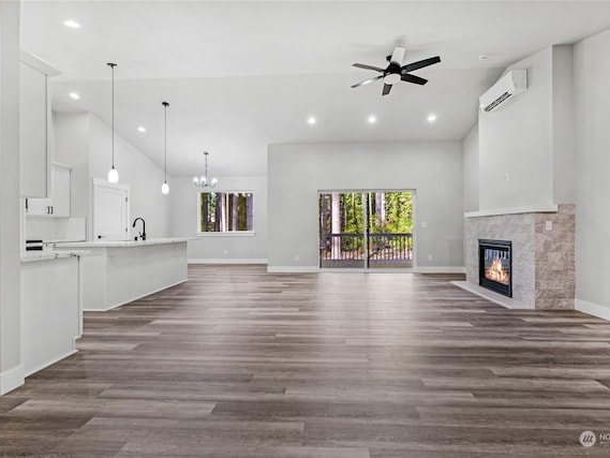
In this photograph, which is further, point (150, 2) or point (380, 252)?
point (380, 252)

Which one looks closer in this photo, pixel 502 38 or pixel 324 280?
pixel 502 38

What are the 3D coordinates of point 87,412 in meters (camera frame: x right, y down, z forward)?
(-1.18, 1.00, 2.05)

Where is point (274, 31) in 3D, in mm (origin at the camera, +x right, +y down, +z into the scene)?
(-337, -2243, 4220)

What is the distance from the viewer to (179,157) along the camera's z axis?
984 cm

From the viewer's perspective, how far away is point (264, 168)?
10455 millimetres

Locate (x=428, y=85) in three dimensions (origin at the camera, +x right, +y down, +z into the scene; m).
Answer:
(2.21, -2.57, 6.55)

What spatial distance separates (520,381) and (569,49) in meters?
4.30

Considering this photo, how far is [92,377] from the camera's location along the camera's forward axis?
8.37 feet

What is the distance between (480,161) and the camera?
21.0 feet

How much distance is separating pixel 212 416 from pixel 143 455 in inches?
15.7

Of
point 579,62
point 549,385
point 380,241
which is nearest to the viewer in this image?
point 549,385

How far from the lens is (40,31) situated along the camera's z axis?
4.34m

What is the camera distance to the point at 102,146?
8205 millimetres

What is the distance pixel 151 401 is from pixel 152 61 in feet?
15.3

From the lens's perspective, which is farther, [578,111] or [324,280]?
[324,280]

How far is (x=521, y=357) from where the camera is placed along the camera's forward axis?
9.19 feet

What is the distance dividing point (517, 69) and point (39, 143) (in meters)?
5.76

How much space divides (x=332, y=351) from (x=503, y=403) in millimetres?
1308

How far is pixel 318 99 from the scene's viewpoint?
7092 millimetres

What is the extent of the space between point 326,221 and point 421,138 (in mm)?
2948

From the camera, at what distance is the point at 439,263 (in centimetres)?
855

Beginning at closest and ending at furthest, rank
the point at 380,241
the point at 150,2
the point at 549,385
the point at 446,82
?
1. the point at 549,385
2. the point at 150,2
3. the point at 446,82
4. the point at 380,241
